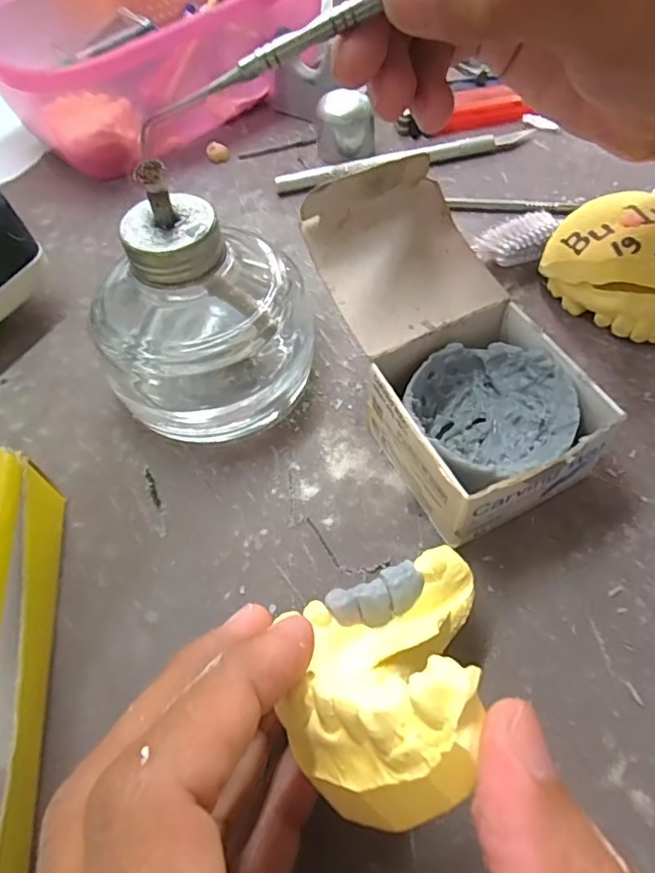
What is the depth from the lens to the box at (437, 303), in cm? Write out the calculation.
Opposite edges: (331, 180), (546, 500)
True span across the line of sight ≈ 12.2 cm
Span in pixels = sqrt((546 - 331)^2 + (500 - 180)^2) = 386 px
Focal length ≈ 560 px
Depth = focal length * true span / span in pixels = 560 * 12.2 / 386 = 17.7 cm
